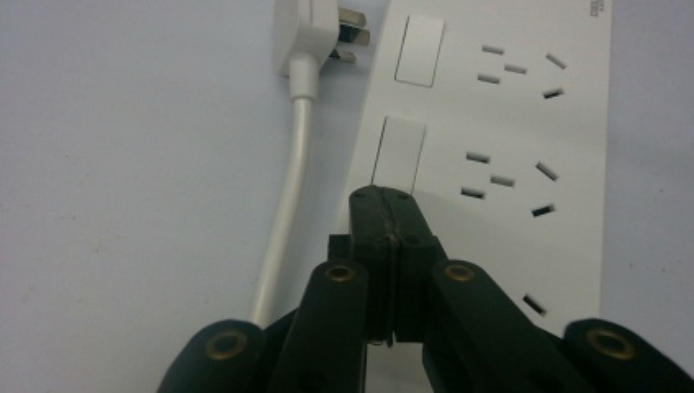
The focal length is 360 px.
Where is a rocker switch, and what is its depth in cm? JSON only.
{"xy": [398, 153], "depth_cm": 12.1}
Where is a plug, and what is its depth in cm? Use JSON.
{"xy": [316, 31], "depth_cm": 12.7}
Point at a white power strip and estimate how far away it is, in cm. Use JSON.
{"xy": [506, 140], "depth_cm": 12.2}
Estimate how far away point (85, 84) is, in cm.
15.9
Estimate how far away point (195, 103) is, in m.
0.156
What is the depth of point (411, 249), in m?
0.073
